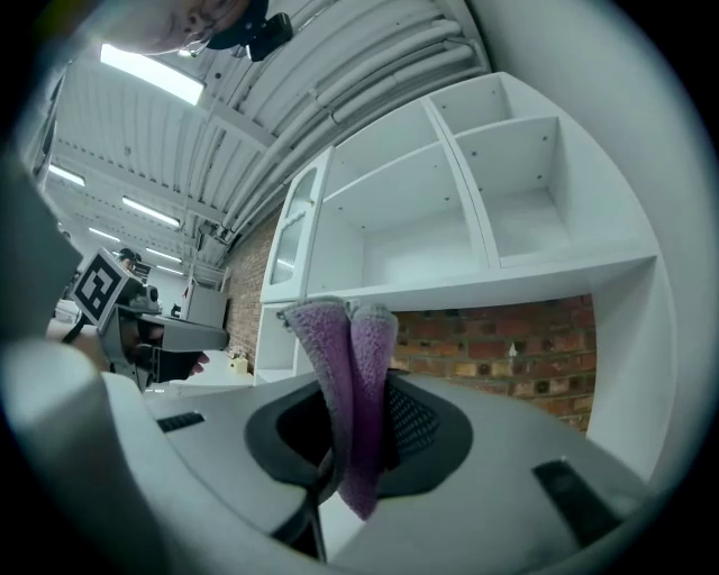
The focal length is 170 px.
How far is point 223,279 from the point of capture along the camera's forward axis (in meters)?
2.644

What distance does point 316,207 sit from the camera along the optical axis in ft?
1.638

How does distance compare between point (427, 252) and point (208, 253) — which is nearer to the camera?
point (427, 252)

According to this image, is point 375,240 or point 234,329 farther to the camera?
point 234,329

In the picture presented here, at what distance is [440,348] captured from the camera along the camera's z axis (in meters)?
0.482

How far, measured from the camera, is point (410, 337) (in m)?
0.550

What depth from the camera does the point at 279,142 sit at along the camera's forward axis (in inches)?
41.10

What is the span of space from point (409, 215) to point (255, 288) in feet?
5.237

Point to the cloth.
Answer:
(351, 382)

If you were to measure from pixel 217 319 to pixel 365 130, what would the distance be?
2639 mm

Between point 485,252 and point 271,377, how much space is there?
2.139ft

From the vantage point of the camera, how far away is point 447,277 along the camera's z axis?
233 mm

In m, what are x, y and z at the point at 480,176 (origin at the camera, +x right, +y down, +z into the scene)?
(0.314, -0.285, 0.345)

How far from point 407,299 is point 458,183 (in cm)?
24.7

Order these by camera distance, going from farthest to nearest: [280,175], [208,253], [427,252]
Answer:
[208,253], [280,175], [427,252]

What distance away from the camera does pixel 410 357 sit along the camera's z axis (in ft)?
1.742

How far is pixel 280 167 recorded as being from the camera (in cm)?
128.2

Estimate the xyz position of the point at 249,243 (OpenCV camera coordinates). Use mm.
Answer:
(-1595, -603, 2147)
